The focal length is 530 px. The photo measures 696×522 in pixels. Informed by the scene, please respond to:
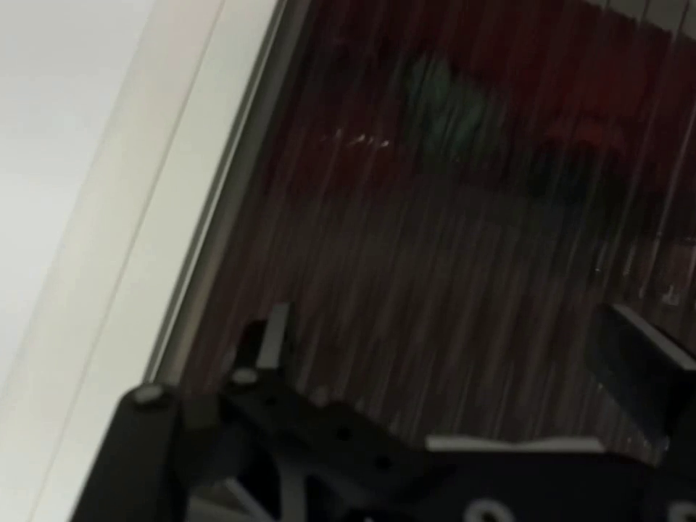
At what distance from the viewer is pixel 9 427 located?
154 mm

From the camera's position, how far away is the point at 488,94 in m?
0.327

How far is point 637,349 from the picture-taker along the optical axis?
5.37 inches

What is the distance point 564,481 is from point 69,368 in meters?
0.135

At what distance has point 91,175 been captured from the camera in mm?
168

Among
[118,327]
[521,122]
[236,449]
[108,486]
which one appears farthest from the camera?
[521,122]

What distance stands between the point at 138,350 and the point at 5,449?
46 millimetres

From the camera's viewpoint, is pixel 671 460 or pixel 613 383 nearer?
pixel 671 460

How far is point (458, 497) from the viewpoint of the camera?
0.076 meters

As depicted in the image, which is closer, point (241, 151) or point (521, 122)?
point (241, 151)

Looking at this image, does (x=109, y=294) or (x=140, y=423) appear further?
(x=109, y=294)

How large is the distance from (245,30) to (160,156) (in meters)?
0.049

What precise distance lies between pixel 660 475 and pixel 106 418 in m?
0.138

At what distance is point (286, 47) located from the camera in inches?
6.90

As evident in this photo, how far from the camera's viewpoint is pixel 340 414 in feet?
0.319

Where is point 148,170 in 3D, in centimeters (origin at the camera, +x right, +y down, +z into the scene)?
(-6.2, -2.8, 16.4)

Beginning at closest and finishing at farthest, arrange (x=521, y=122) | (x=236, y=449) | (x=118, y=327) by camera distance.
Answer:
(x=236, y=449) < (x=118, y=327) < (x=521, y=122)

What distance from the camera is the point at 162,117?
0.166m

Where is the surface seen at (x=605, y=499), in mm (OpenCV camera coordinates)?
(41, 38, 86)

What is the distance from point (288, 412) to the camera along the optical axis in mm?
103

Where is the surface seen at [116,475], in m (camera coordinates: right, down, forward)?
(-0.038, 0.036, 0.088)

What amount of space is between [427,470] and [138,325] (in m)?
0.106

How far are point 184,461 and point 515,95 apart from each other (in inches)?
11.68
